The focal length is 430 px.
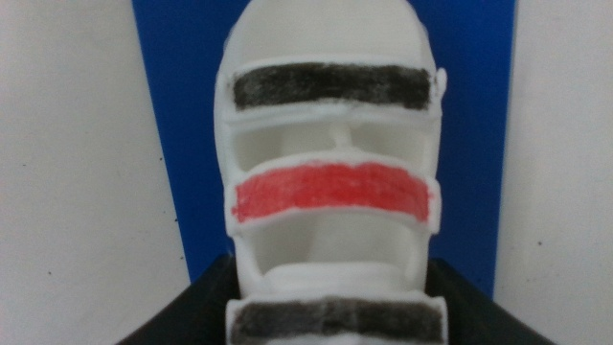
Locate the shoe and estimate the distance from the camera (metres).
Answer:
[329,187], 0.086 metres

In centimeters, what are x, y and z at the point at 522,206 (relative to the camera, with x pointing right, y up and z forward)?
(7.0, -1.0, 13.7)

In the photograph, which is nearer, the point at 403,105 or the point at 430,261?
the point at 403,105

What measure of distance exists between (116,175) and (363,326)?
0.09 meters

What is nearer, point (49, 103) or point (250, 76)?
point (250, 76)

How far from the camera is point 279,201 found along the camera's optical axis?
0.09 metres

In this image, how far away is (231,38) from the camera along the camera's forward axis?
100 mm

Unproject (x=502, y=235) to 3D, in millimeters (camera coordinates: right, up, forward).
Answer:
(65, -20, 141)

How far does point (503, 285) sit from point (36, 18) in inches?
6.44

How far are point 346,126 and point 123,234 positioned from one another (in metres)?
0.09

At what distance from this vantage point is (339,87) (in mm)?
88

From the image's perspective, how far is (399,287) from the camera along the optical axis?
0.09 metres

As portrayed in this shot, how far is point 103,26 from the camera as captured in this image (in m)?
0.12

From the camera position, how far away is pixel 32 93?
0.13m

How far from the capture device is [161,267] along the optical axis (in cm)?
14.2

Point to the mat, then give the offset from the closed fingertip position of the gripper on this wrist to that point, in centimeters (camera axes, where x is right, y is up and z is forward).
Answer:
[172,144], offset (-4.6, 4.1, 1.2)

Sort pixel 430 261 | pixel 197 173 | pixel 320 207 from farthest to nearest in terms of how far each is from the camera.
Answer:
pixel 197 173 → pixel 430 261 → pixel 320 207

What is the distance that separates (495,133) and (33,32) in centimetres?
13.7

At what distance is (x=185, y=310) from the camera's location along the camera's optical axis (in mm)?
87
